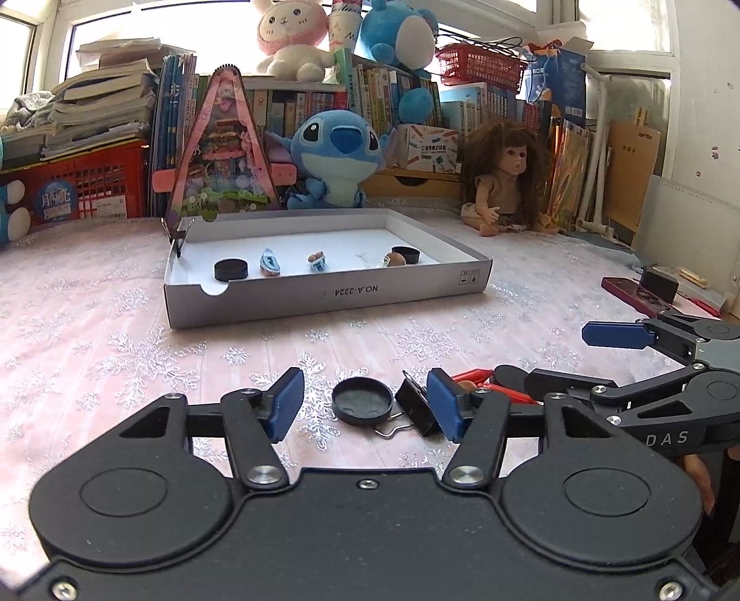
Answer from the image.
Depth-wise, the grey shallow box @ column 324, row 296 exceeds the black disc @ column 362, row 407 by 89 mm.
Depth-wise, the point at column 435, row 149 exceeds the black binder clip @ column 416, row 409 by 489 mm.
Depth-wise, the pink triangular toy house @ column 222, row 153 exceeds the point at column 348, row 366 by 230 mm.
